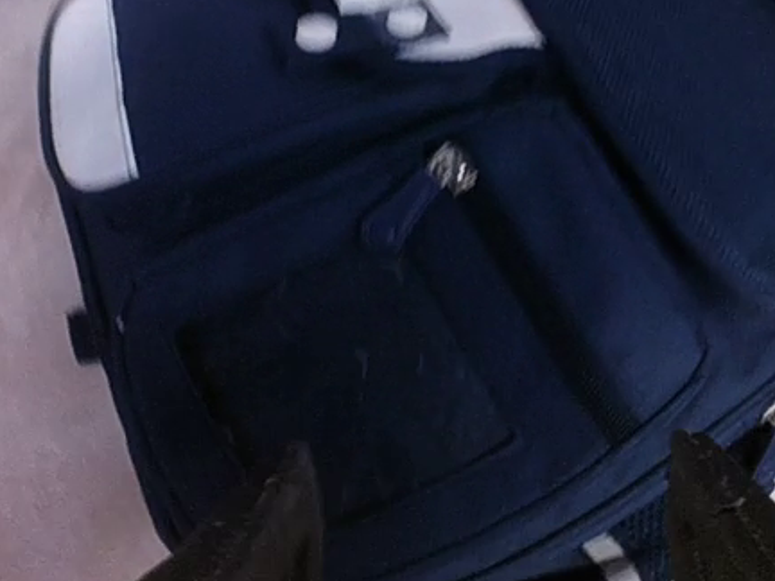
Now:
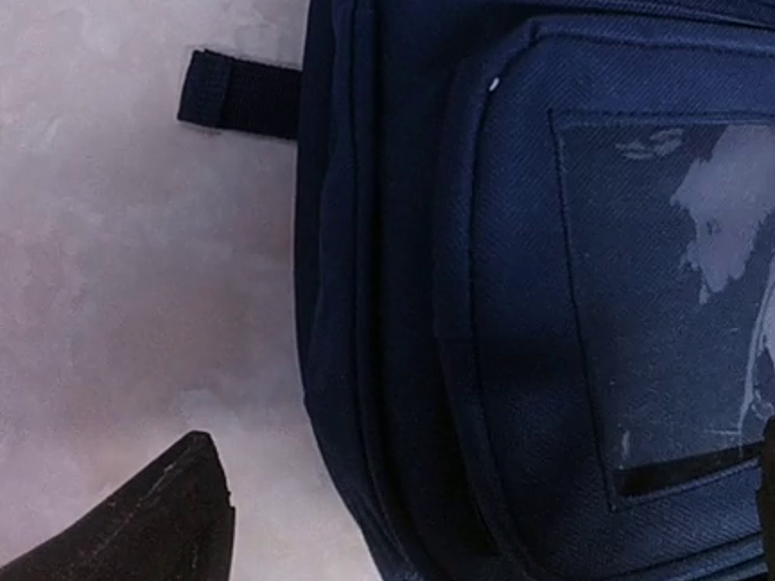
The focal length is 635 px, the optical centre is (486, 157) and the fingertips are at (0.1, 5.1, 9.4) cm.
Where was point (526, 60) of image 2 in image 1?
[134, 301]
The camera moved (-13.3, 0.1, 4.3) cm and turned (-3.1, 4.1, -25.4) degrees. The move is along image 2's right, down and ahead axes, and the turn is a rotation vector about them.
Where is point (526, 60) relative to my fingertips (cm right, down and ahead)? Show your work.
Same point in image 1: (134, 301)
Lens distortion: too large to triangulate
Depth ≈ 12.6 cm
Right of the camera = (x − centre x) × depth ÷ focal length = (526 − 486) × 12.6 ÷ 635 = 0.8 cm
Down from the camera = (y − centre y) × depth ÷ focal length = (60 − 157) × 12.6 ÷ 635 = -1.9 cm
Offset = (right, down, depth) − fingertips = (0.8, -1.9, 12.6) − (0.1, 5.1, 9.4) = (0.7, -7.0, 3.2) cm
Would closing now pinch that exact spot? no
